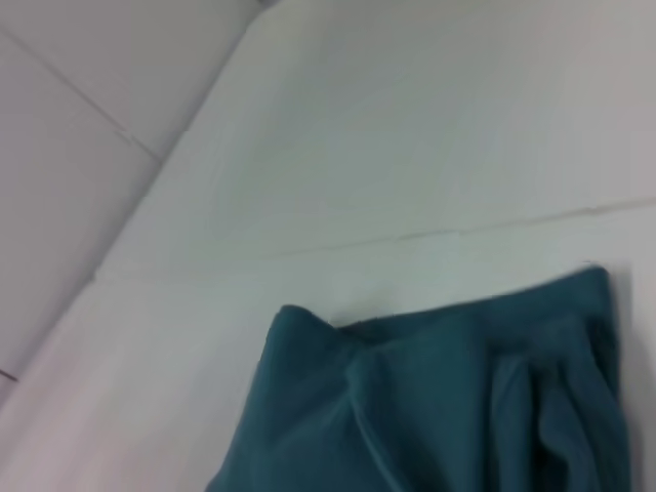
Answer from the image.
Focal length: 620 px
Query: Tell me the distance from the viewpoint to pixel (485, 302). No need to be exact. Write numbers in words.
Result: thirty-nine centimetres
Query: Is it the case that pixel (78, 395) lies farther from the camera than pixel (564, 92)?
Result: yes
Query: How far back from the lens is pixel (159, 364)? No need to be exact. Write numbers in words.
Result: sixty centimetres
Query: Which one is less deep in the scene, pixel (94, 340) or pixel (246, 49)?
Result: pixel (94, 340)
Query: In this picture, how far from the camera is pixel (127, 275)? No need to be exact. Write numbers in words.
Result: eighty centimetres
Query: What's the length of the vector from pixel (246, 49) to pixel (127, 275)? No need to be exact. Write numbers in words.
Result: forty-six centimetres
